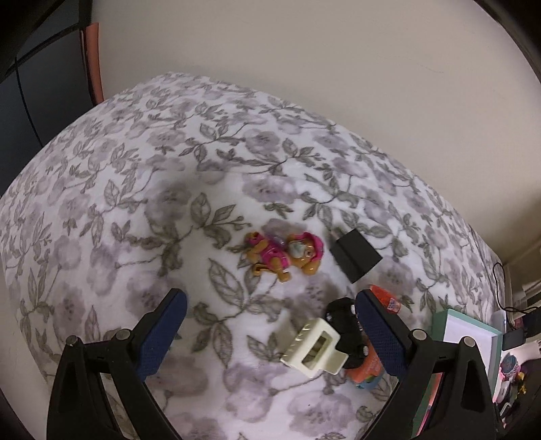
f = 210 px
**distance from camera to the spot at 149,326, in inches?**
Approx. 2.8 in.

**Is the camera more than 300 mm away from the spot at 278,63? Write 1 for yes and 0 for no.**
1

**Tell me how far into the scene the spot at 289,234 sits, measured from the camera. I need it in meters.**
Approx. 0.247 m.

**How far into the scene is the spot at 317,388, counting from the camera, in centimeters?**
Approx. 16.3 cm.

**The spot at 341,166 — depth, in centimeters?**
Approx. 33.4 cm.

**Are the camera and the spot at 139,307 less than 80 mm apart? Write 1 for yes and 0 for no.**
0

